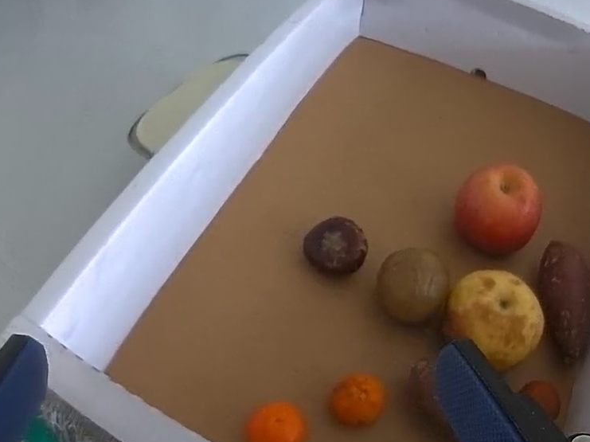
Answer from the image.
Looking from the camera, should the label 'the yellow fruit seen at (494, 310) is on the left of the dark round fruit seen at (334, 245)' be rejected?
yes

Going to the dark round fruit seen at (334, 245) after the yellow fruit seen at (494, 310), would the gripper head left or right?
left

